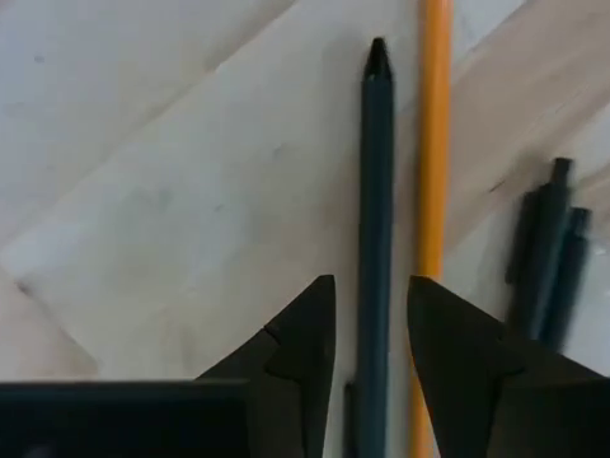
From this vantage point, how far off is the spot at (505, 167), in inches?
roughly 5.0 in
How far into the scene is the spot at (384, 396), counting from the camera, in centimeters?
roughly 12.2 cm
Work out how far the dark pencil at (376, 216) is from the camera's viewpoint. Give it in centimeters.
roughly 11.9 cm
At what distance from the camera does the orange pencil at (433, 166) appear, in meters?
roughly 0.121 m
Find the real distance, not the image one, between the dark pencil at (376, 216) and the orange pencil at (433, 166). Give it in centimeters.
roughly 2.3 cm
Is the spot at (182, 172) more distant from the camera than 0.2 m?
no
